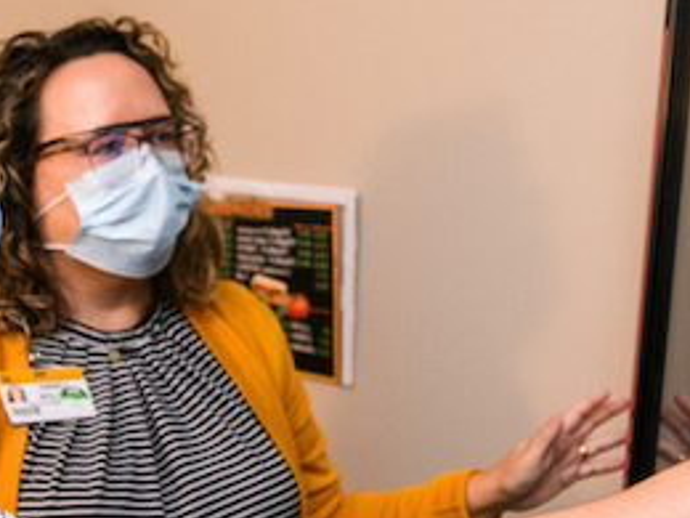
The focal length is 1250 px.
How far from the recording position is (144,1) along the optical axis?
2302 millimetres

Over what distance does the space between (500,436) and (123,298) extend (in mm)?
585

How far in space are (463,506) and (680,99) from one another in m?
0.58

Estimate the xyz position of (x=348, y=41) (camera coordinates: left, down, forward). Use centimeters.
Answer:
(-1, -33, 199)

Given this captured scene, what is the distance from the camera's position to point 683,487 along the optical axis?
2.54 ft

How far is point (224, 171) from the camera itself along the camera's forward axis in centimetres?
220

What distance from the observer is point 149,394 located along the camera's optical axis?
5.05ft

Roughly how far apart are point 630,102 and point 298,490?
67cm

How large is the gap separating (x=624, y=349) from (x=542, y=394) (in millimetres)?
157

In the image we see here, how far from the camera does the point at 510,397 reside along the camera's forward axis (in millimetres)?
1804

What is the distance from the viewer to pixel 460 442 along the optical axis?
1.88m

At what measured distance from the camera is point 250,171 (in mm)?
2156

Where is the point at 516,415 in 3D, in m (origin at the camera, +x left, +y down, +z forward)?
(-0.25, 0.23, 1.80)

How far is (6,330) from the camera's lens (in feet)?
5.04

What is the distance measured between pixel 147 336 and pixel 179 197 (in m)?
0.18

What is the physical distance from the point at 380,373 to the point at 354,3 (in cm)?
57

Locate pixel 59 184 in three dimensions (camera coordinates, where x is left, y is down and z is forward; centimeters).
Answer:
(35, -9, 159)

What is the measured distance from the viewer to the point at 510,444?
1.81 meters
